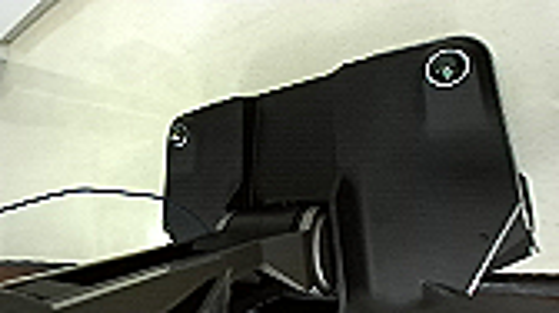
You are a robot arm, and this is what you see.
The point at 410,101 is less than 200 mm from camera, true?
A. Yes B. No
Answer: B.
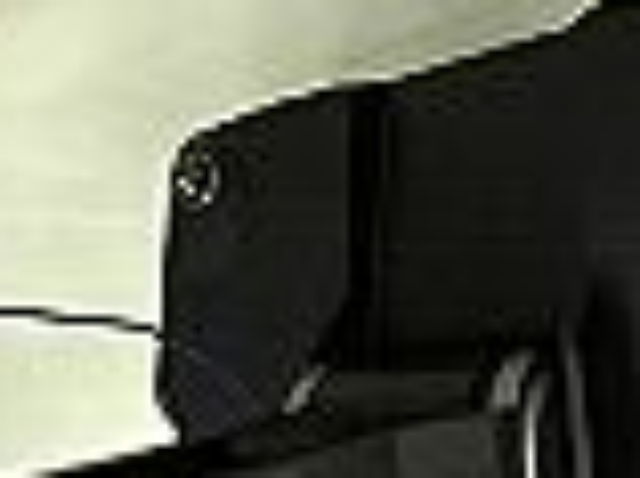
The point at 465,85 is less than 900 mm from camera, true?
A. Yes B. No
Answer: A.
